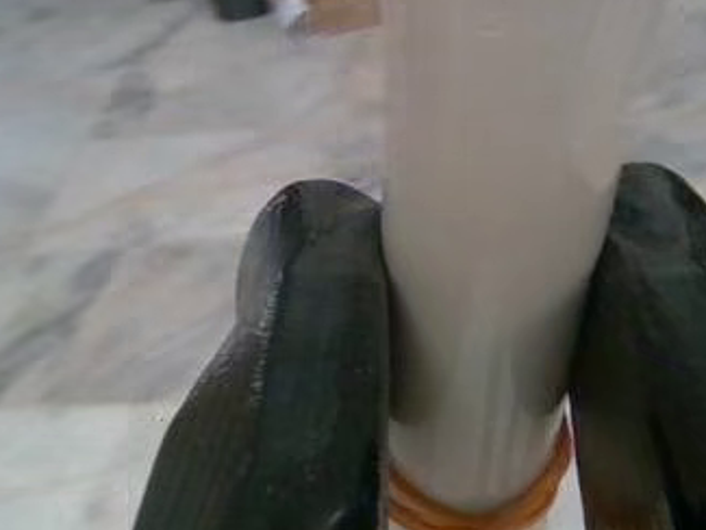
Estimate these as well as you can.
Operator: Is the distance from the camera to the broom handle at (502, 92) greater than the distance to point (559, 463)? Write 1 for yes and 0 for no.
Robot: 0
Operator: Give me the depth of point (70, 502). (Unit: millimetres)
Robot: 997 mm.
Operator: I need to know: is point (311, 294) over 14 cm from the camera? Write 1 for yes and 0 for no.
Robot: 0
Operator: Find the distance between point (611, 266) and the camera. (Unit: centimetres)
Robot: 8 cm.
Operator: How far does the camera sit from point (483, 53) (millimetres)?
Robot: 62 mm.
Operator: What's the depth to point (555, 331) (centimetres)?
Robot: 8 cm.
